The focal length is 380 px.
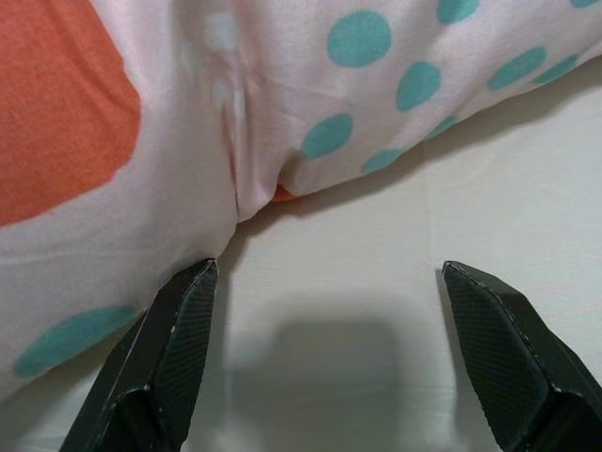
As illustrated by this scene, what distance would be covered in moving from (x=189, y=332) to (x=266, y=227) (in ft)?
0.202

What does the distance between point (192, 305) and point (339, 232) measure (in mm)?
66

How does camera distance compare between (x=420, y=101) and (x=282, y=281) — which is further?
(x=282, y=281)

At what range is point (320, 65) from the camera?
0.272 ft

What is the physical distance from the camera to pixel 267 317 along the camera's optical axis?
0.410 feet

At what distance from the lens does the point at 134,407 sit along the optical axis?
0.065 meters

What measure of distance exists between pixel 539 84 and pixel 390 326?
9.0cm

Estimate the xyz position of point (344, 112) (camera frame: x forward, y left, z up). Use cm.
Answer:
(9.4, -1.1, 2.7)

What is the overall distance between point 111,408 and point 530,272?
4.85 inches

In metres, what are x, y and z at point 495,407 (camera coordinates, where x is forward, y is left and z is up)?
(0.082, -0.042, -0.040)

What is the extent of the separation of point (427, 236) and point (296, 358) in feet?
0.198

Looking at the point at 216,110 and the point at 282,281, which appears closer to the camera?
the point at 216,110

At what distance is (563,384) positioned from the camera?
0.212ft

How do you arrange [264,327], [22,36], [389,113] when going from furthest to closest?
[264,327], [389,113], [22,36]

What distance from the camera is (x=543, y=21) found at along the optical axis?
0.096 meters

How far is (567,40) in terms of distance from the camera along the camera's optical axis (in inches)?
4.13

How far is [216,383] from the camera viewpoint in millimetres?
120

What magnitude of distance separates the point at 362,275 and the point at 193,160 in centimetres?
7.3

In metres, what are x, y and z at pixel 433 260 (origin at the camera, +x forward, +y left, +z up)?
(0.129, -0.044, -0.013)

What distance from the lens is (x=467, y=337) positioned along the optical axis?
0.097 metres

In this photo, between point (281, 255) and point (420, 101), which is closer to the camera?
point (420, 101)

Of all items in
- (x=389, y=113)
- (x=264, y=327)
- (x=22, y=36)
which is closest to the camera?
(x=22, y=36)

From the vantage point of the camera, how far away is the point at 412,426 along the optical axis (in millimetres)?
116
